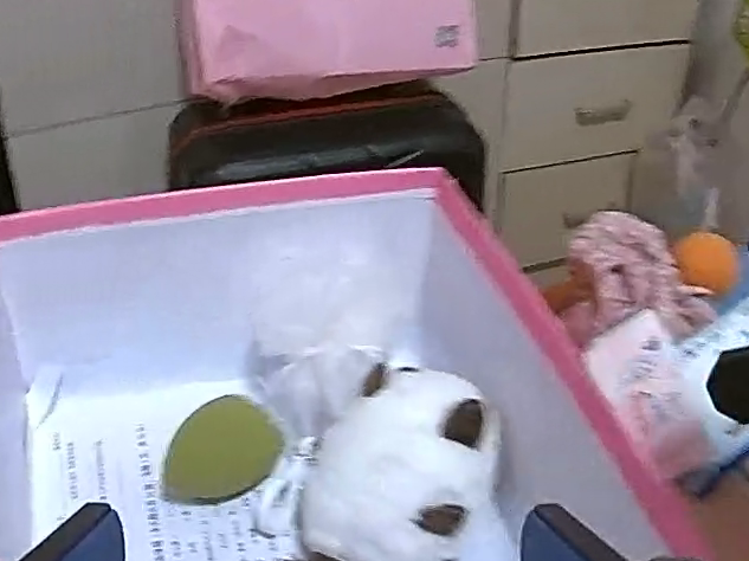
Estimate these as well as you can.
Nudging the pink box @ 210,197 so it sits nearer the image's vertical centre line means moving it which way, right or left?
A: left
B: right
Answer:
B: right
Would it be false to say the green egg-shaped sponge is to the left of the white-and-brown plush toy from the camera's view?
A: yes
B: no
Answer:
B: no
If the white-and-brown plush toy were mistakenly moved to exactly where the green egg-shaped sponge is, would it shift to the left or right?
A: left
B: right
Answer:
A: left
